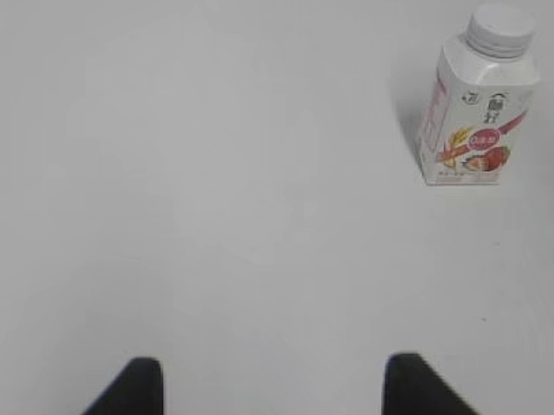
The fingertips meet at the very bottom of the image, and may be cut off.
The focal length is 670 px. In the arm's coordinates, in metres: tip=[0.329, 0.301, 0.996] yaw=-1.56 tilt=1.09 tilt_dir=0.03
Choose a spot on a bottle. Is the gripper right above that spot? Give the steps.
Bottle: pixel (477, 108)
Spot straight below the gripper: below the picture
Gap right in the picture ≈ 0.128 m
Gap up in the picture ≈ 0.279 m
Picture right, in the arm's axes = (cos(yaw), sin(yaw)) = (cos(-1.56), sin(-1.56)) = (0.011, -1.000)
Picture up, in the arm's axes = (-sin(yaw), cos(yaw)) = (1.000, 0.011)
Move = gap right * picture right + gap up * picture up = 0.128 * (0.011, -1.000) + 0.279 * (1.000, 0.011) = (0.280, -0.125) m
New position = tip + move = (0.329, 0.301) + (0.280, -0.125) = (0.609, 0.176) m
Length of the move = sqrt(0.280^2 + (-0.125)^2) = 0.307 m
Lined up (within 0.02 m)? 0.307 >= 0.02, so no
